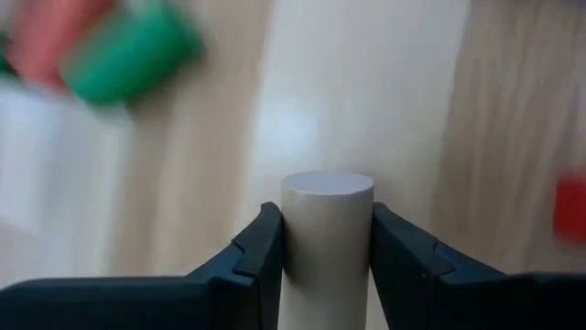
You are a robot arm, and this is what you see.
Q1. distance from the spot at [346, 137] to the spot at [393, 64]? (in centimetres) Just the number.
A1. 3.8

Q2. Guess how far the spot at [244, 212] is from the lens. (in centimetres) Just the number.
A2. 15.0

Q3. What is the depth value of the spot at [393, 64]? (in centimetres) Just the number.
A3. 13.1

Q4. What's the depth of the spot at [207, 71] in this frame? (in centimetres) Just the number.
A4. 15.2

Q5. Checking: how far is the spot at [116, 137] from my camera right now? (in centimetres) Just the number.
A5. 16.6

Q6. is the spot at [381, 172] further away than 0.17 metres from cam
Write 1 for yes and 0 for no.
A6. 0

